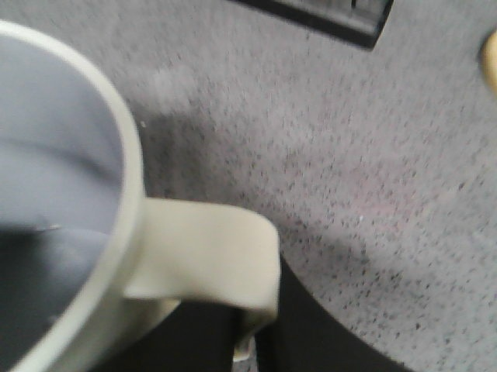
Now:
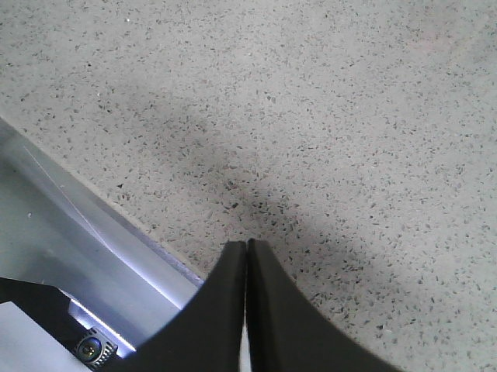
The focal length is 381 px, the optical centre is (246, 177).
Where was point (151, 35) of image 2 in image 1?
out of view
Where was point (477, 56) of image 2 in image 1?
out of view
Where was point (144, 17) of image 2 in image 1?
out of view
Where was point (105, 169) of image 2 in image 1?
out of view
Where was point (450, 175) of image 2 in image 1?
out of view
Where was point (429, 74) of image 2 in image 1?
out of view
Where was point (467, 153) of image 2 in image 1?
out of view
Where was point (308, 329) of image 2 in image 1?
on the gripper
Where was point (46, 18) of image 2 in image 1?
out of view
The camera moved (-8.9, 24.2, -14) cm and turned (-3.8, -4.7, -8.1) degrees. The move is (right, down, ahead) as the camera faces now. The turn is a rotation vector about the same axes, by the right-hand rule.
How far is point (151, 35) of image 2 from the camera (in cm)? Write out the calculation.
Match in image 1: out of view, so can't triangulate
Estimated depth ≈ 27.3 cm
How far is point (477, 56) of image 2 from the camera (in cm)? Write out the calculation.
Match in image 1: out of view, so can't triangulate
Estimated depth ≈ 29.4 cm
